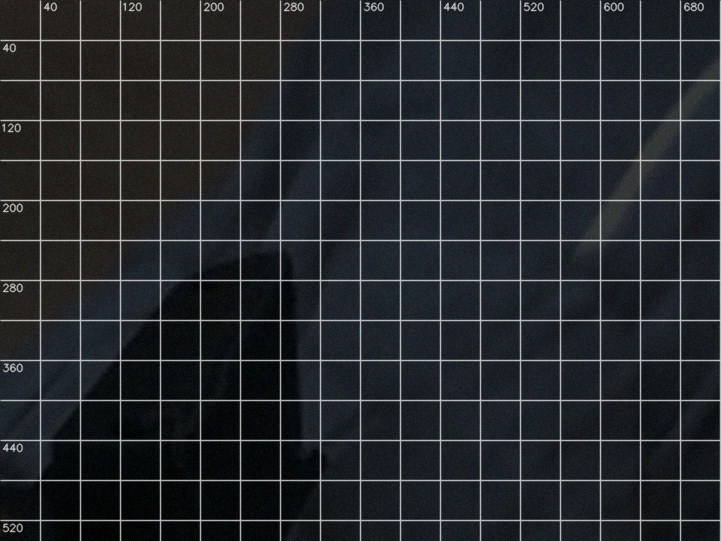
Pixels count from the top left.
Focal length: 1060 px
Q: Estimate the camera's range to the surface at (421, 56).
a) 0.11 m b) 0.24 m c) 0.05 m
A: b
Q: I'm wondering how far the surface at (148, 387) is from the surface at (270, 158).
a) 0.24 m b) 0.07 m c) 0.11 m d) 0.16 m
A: d
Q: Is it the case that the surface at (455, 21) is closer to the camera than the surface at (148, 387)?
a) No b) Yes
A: a
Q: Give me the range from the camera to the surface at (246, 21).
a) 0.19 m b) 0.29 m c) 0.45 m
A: b
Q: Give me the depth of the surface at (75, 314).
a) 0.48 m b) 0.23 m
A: b
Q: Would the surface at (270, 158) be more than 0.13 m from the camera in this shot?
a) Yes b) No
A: a
